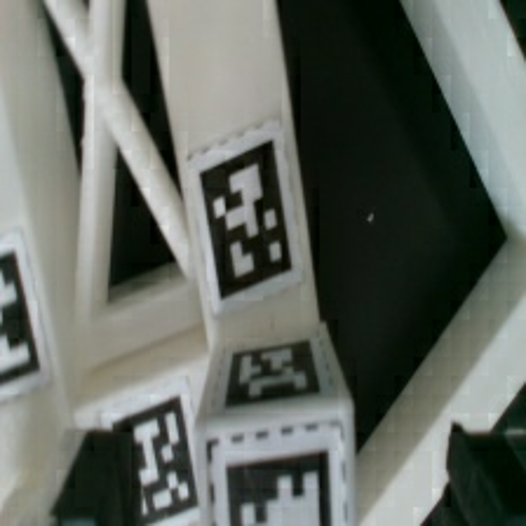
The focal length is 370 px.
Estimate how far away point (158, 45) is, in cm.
9.5
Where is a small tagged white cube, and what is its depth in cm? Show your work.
Pixel: (275, 426)
Edges: (198, 426), (353, 426)
Size in the image = 353 − 198 = 155 px
Physical size ≈ 3.0 cm
Distance from the camera = focal length × physical size / size in the image = 370 × 3.0 / 155 = 7.2 cm
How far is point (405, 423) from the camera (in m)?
0.20
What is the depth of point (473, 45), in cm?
16.1
